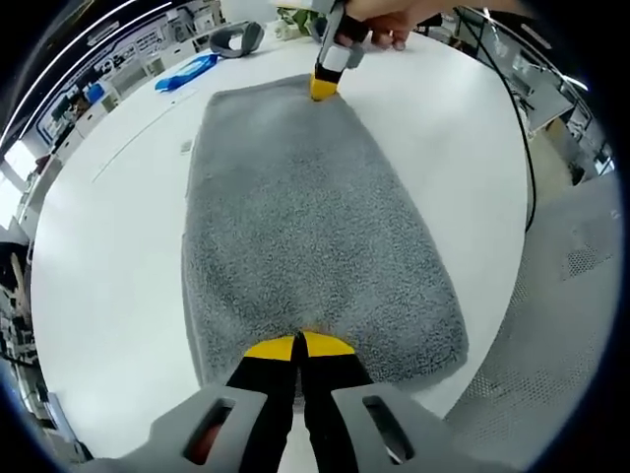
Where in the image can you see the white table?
(108, 256)

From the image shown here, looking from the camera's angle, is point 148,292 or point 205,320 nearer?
point 205,320

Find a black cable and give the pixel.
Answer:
(532, 177)

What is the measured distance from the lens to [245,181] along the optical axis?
15.9cm

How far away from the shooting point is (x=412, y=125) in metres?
0.203

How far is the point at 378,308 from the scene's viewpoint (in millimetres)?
112

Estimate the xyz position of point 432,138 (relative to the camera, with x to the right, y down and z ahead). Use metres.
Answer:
(0.149, -0.120, 0.193)

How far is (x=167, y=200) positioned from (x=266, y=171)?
0.113 m

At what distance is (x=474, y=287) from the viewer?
0.126 metres

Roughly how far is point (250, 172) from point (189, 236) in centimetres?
7.1

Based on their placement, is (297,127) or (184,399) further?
(297,127)

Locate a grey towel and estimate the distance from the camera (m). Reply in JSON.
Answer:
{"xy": [305, 227], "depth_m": 0.138}

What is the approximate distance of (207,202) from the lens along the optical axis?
0.154m

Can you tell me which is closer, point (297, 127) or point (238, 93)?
point (297, 127)

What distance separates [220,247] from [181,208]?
7.8 centimetres

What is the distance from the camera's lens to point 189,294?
0.125 m

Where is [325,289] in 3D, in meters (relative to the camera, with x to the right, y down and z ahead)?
(0.011, 0.029, 0.121)

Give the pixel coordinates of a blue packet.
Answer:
(187, 71)

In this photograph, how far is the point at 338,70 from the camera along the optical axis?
150 millimetres

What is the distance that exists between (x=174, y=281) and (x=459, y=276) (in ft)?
0.750

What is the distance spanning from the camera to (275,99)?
20.7 centimetres
